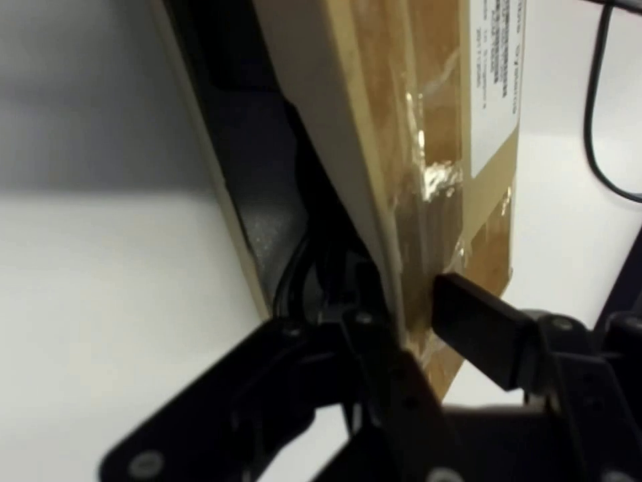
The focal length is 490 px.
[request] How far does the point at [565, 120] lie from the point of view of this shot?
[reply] 30.4 centimetres
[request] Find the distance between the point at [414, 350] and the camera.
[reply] 15.6 centimetres
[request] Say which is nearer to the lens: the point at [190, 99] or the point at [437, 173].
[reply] the point at [437, 173]
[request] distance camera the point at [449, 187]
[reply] 16.4 centimetres
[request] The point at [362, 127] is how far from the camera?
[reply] 12.4 centimetres
